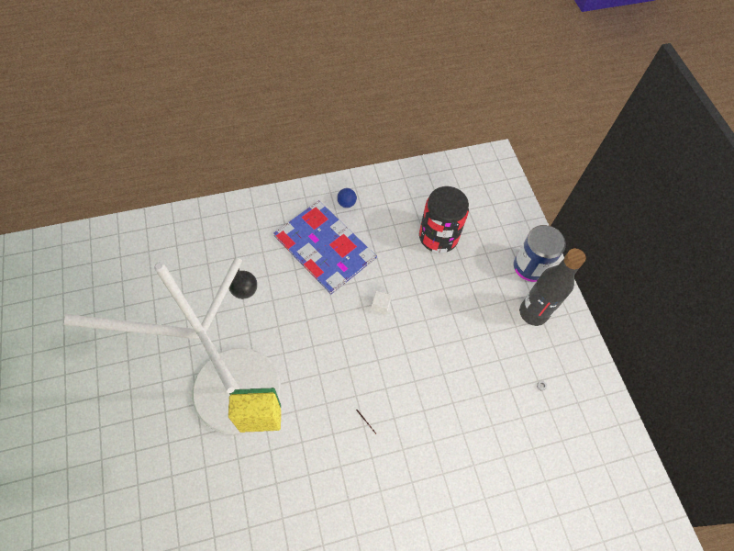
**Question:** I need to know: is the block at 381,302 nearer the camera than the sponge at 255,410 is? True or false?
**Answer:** false

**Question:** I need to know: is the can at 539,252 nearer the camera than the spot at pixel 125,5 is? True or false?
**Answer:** true

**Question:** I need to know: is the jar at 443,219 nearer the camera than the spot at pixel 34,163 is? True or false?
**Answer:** true

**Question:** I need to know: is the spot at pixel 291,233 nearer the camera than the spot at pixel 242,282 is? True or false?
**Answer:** false

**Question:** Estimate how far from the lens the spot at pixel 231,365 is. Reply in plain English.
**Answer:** 104 centimeters.

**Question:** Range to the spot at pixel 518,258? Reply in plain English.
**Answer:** I'd say 113 centimeters.

